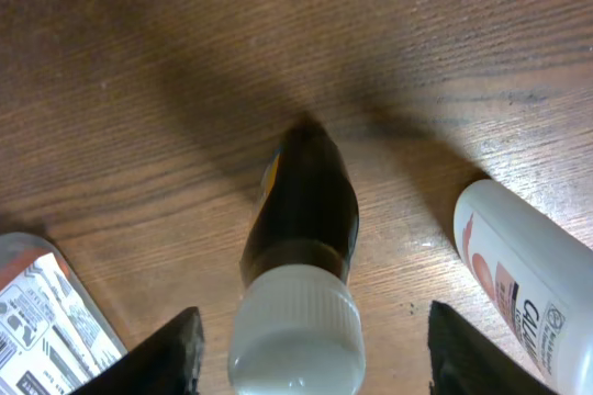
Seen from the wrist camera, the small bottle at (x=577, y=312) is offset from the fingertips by 7.7 cm to the right.
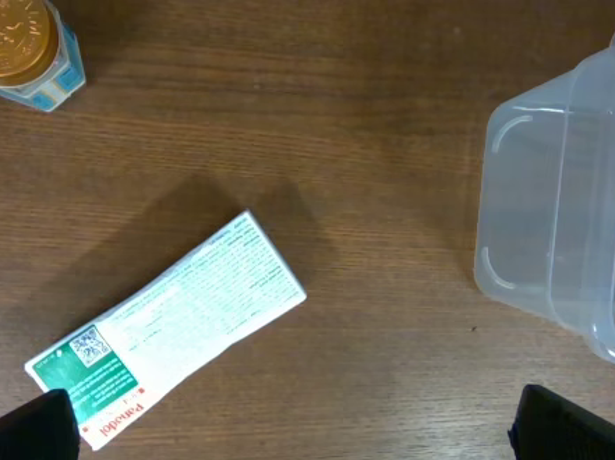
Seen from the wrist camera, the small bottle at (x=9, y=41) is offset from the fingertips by 10.5 cm to the left.
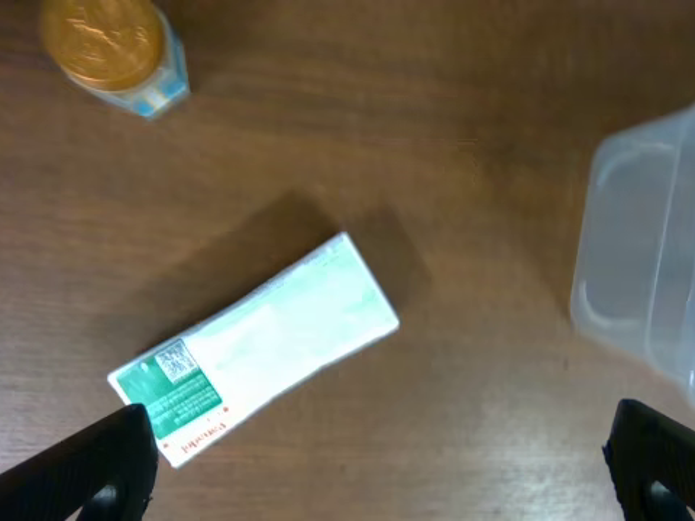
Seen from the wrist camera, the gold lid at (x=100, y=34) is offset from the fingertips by 10.1 cm to the left.
